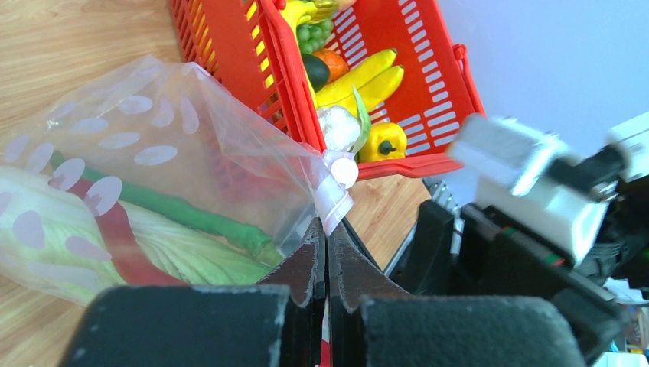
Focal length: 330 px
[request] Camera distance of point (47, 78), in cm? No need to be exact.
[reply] Approx. 34 centimetres
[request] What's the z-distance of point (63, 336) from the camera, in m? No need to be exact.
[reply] Approx. 0.29 metres
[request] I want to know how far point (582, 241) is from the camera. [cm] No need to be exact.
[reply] Approx. 15 centimetres
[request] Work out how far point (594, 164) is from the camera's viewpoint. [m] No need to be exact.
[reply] Approx. 0.13 metres
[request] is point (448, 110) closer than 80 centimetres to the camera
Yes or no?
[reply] Yes
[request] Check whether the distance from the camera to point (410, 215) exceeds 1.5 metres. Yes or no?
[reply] No
